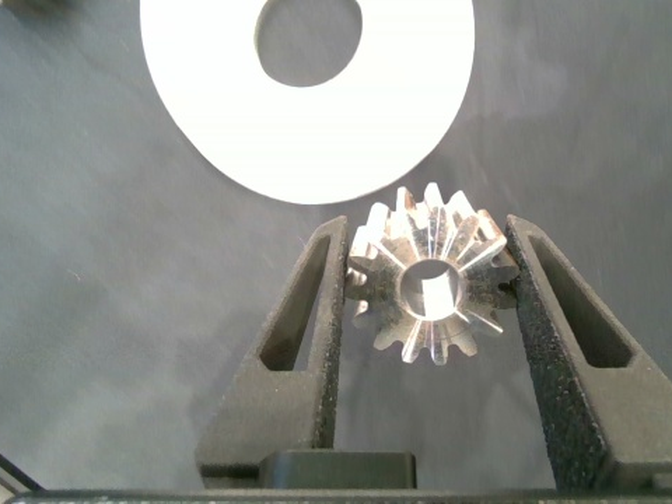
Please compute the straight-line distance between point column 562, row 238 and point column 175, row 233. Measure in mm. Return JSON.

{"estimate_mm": 178}

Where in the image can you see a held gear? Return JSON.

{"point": [429, 293]}

